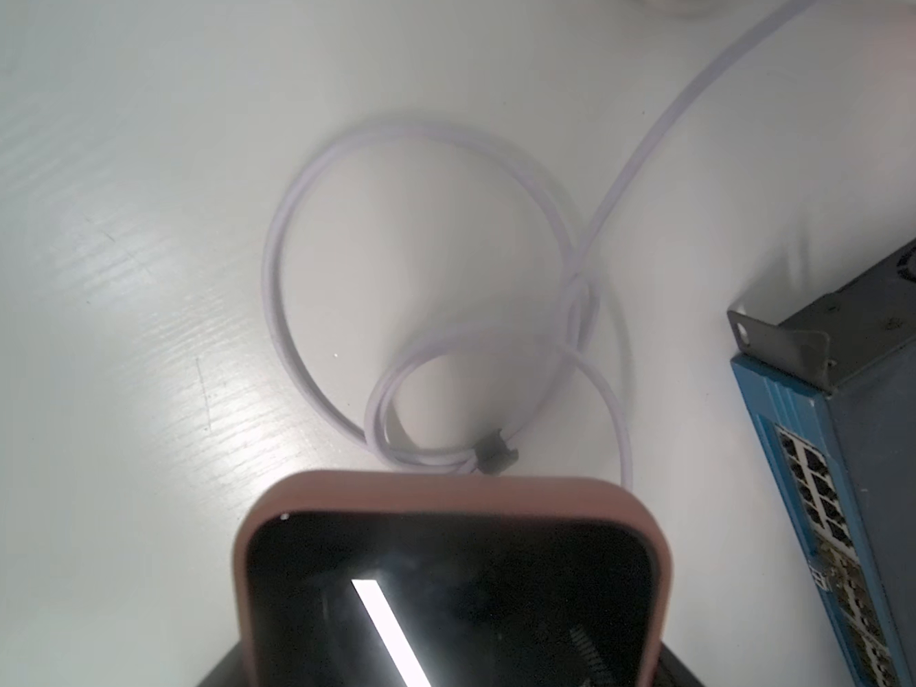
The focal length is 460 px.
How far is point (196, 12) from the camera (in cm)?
13.6
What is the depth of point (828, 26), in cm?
15.6
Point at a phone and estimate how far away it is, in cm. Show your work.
Pixel: (452, 610)
Edge pixels: (242, 639), (659, 639)
Apparent size = 659 - 242 = 417 px
True size: about 7.2 cm
Depth = focal length * true size / apparent size = 460 * 7.2 / 417 = 7.9 cm
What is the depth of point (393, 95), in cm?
14.9
